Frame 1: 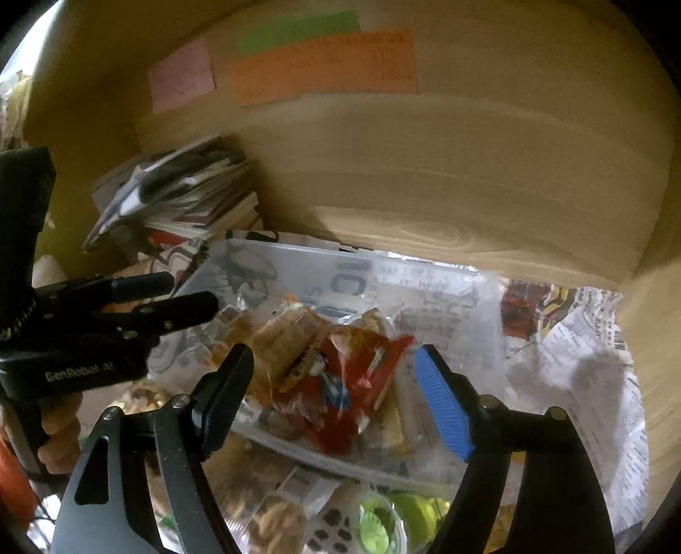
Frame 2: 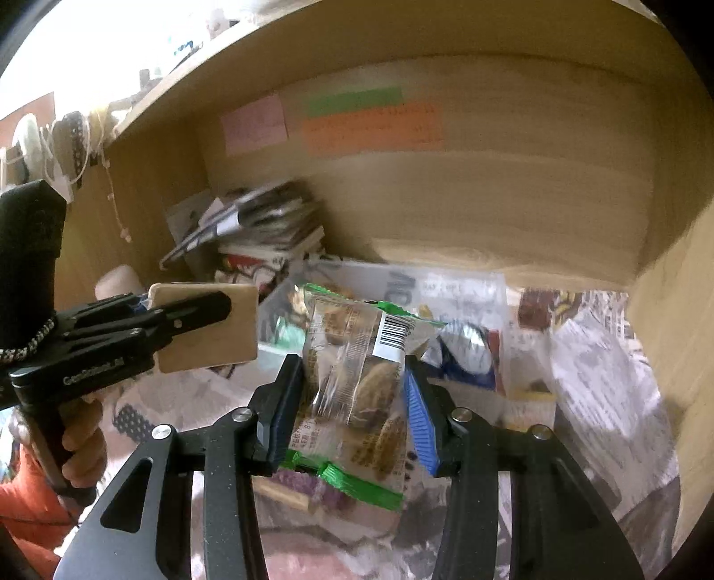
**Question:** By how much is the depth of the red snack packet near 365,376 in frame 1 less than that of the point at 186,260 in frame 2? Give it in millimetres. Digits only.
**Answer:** 328

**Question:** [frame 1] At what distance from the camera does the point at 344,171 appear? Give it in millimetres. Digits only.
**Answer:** 268

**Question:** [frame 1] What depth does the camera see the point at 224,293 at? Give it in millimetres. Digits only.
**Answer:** 262

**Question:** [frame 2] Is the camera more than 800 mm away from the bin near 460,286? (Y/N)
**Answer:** N.

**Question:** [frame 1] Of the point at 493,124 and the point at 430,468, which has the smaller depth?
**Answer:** point at 430,468

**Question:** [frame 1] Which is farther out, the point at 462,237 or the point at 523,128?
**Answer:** point at 462,237

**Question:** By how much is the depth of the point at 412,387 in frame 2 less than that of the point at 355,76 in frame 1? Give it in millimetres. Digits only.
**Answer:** 90

